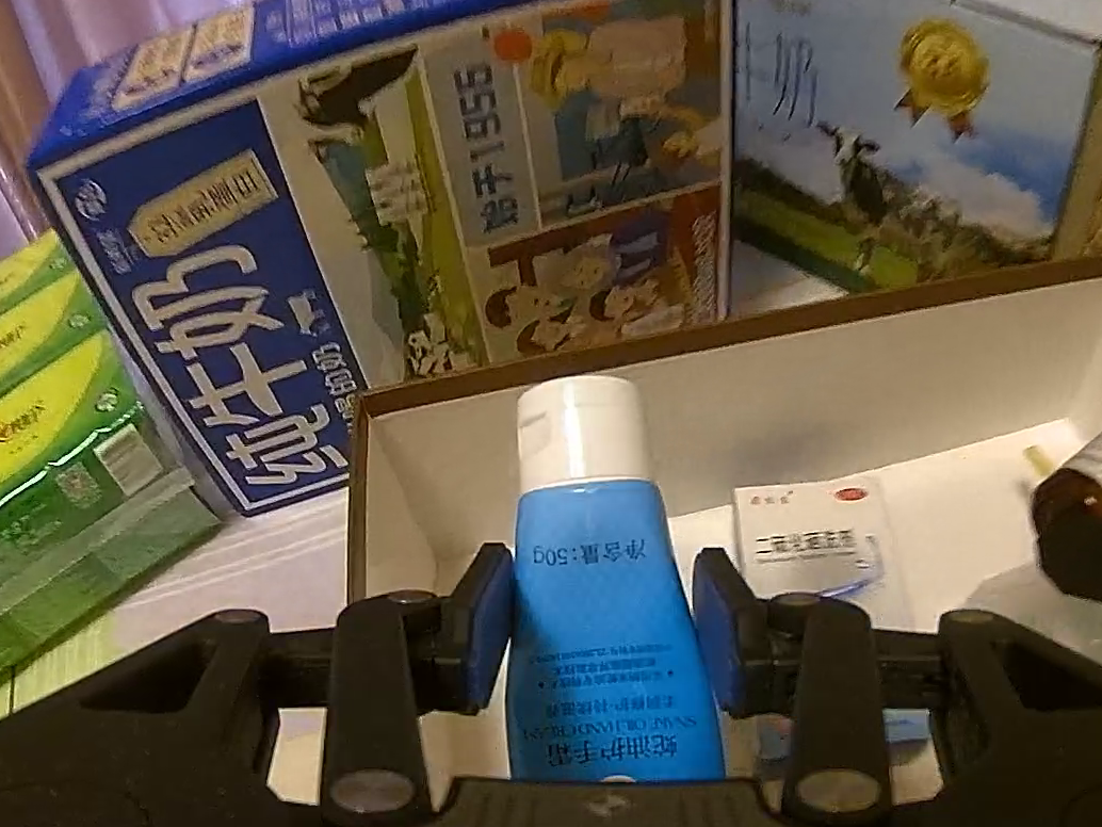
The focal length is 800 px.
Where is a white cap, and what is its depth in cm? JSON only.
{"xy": [582, 426], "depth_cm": 15.5}
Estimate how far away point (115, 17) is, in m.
0.95
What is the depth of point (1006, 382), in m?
0.34
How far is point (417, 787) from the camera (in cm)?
6.2
